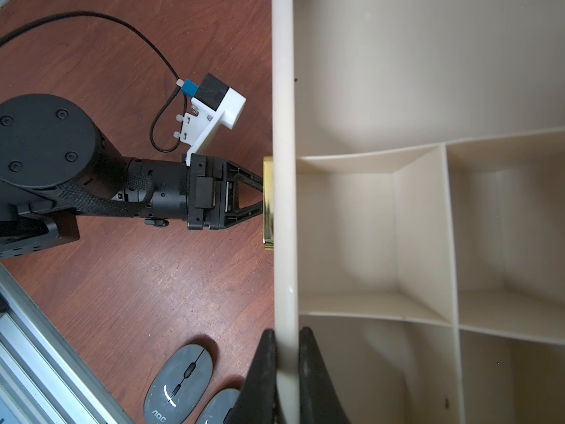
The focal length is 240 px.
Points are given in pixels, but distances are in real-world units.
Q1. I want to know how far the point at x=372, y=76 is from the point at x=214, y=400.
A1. ~38.0 cm

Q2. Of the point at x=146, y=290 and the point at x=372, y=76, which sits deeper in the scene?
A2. the point at x=146, y=290

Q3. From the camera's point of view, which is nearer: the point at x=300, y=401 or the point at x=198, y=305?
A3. the point at x=300, y=401

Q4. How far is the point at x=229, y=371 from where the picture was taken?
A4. ~33.2 cm

